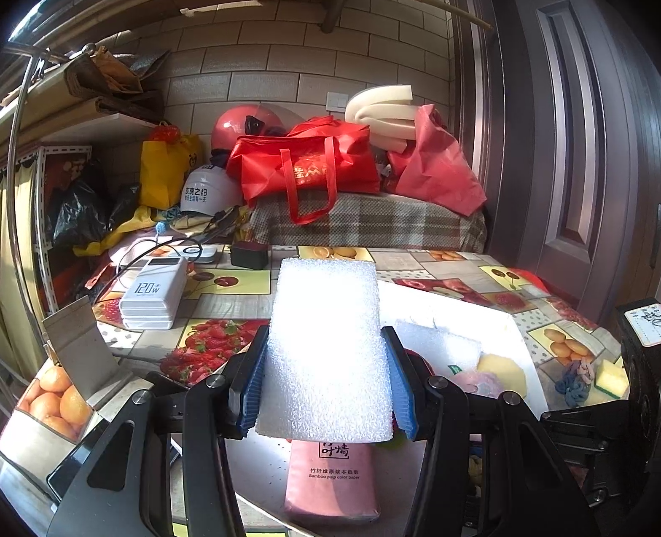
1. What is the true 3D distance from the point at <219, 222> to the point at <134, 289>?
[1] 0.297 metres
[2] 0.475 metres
[2] 0.475 metres
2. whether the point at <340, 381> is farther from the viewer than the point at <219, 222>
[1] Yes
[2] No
[2] No
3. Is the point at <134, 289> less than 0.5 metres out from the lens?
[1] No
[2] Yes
[2] Yes
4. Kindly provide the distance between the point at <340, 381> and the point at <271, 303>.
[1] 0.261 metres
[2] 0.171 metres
[1] 0.261 metres
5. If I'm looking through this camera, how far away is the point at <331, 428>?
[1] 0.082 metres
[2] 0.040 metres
[1] 0.082 metres
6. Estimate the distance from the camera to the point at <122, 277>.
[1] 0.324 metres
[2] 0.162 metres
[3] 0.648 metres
[1] 0.324 metres
